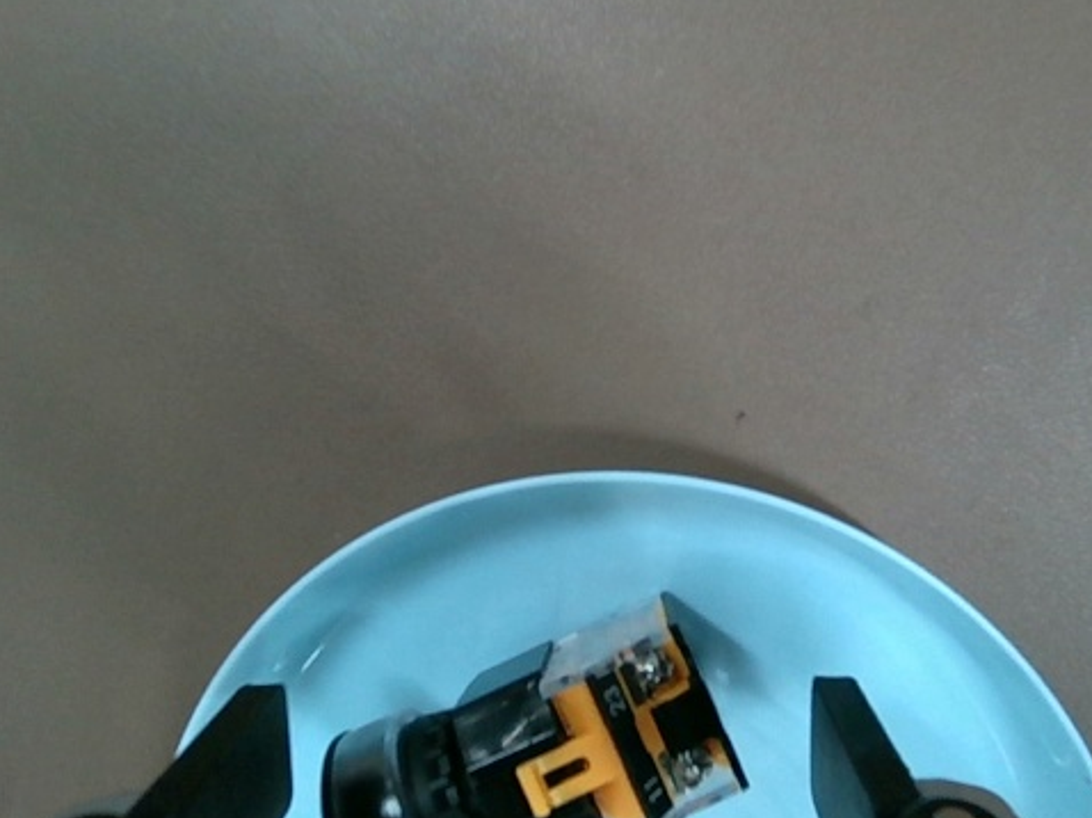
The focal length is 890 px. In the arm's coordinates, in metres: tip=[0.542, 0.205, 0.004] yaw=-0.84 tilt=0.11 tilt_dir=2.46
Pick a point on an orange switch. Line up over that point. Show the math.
Orange switch: at (558, 766)
Spot straight below the gripper: (554, 701)
Error right in the image ≈ 0.004 m
Error up in the image ≈ -0.001 m
Image right, in the arm's axes = (cos(yaw), sin(yaw)) = (cos(-0.84), sin(-0.84)) = (0.667, -0.745)
Image up, in the arm's axes = (-sin(yaw), cos(yaw)) = (0.745, 0.667)
Move = error right × image right + error up × image up = 0.004 × (0.667, -0.745) + (-0.001) × (0.745, 0.667) = (0.002, -0.004) m
New position = tip + move = (0.542, 0.205) + (0.002, -0.004) = (0.544, 0.201) m
Distance to move = √(0.002² + (-0.004)²) = 0.004 m
Lined up before the move (within 0.02 m)? 0.004 < 0.02, so yes
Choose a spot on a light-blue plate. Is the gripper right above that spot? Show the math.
Light-blue plate: at (949, 654)
Spot straight below the gripper: (554, 701)
Error right in the image ≈ 0.073 m
Error up in the image ≈ 0.007 m
Image right, in the arm's axes = (cos(yaw), sin(yaw)) = (cos(-0.84), sin(-0.84)) = (0.667, -0.745)
Image up, in the arm's axes = (-sin(yaw), cos(yaw)) = (0.745, 0.667)
Move = error right × image right + error up × image up = 0.073 × (0.667, -0.745) + 0.007 × (0.745, 0.667) = (0.054, -0.050) m
New position = tip + move = (0.542, 0.205) + (0.054, -0.050) = (0.596, 0.155) m
Distance to move = √(0.054² + (-0.050)²) = 0.074 m
Lined up (within 0.02 m)? 0.074 ≥ 0.02, so no
